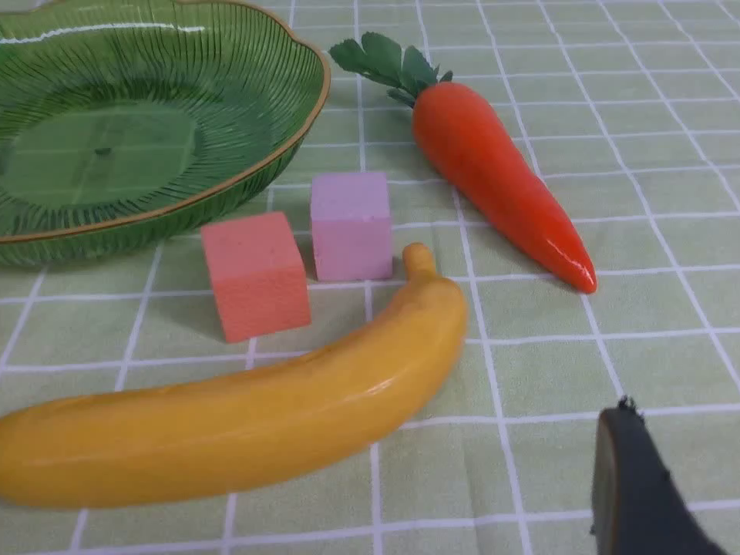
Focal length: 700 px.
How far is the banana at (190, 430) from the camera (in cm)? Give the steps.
True span ≈ 16.6 cm
Edge pixels: (16, 504), (465, 314)
Span in the image = √((465 − 16)² + (504 − 314)²) = 488 px
Depth = focal length × true span / span in the image = 700 × 16.6 / 488 = 23.8 cm
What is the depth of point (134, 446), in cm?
22.1
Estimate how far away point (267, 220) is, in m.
0.29
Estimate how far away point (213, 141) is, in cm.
39.9
